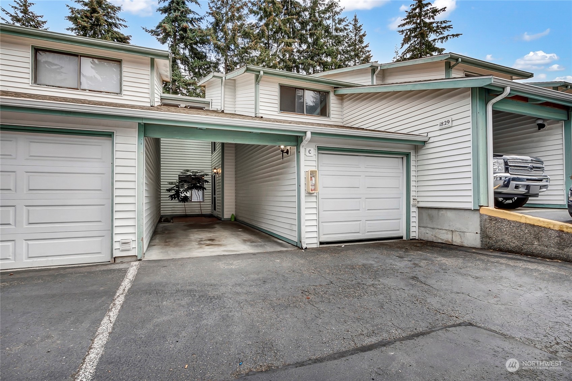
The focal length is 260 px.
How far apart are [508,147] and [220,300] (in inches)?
369

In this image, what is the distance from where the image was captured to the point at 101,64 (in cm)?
680

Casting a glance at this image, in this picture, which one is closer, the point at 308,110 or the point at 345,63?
the point at 308,110

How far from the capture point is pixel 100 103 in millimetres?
5242

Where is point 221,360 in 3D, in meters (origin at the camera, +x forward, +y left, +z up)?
(2.01, 0.50, -1.31)

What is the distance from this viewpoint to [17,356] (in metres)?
2.03

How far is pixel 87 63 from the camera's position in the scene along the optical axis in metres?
6.65

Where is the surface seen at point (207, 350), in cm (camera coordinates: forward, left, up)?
(214, 64, -131)

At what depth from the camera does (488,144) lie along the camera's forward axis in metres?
5.59

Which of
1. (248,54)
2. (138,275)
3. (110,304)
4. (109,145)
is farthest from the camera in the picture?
(248,54)

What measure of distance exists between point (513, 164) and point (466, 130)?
4.06 feet

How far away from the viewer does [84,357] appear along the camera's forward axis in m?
2.04

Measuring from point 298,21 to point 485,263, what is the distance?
68.8ft

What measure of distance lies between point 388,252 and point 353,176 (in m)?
2.04

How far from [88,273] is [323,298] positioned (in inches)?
146

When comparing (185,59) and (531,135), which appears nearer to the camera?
(531,135)

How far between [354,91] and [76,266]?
28.5ft

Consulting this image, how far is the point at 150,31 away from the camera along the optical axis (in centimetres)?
1941

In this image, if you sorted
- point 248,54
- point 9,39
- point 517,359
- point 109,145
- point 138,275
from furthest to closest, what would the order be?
point 248,54
point 9,39
point 109,145
point 138,275
point 517,359

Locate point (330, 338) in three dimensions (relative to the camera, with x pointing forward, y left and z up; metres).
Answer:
(2.31, -0.39, -1.31)

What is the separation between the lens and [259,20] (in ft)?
63.3

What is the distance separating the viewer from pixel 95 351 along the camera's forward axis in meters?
2.11

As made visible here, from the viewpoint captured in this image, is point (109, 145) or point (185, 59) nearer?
point (109, 145)
